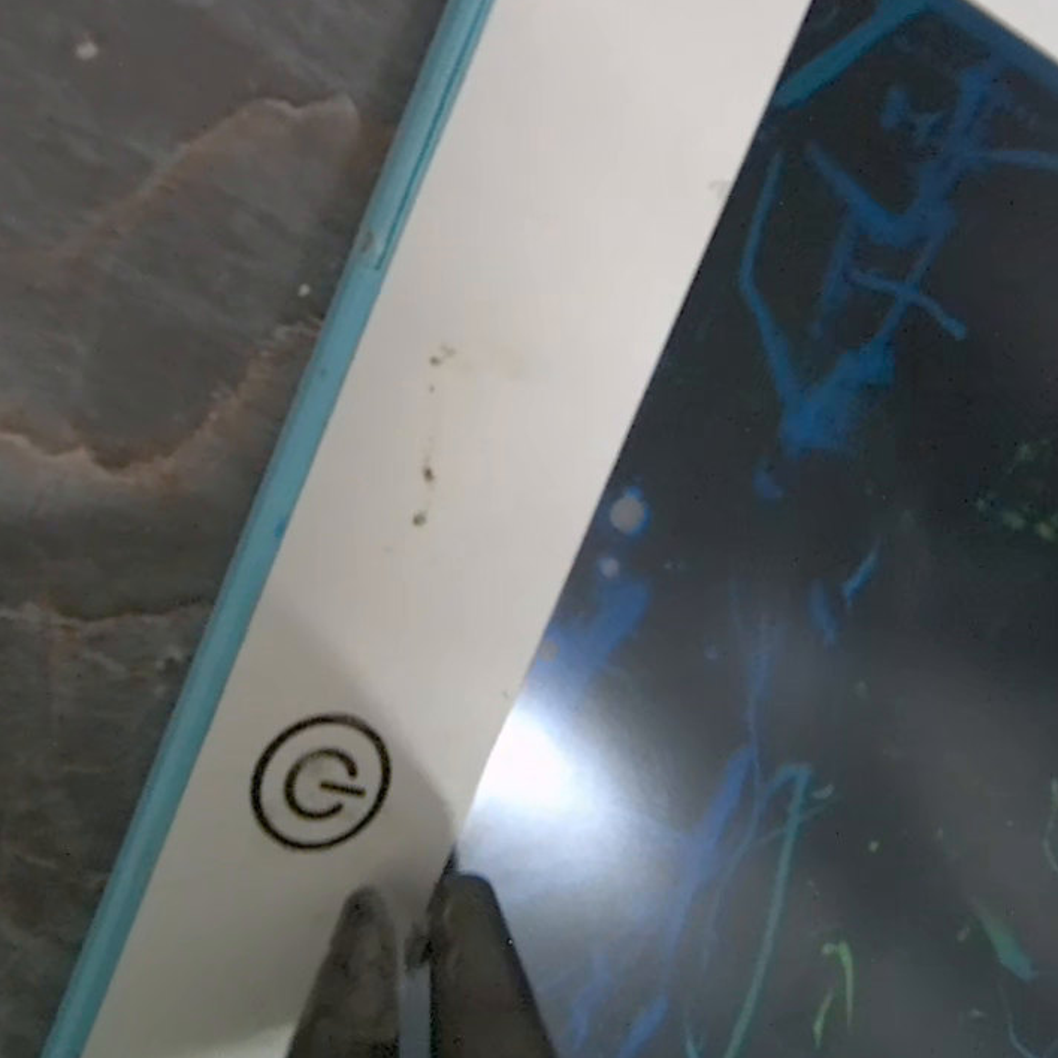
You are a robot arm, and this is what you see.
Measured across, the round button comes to 0.013 m.
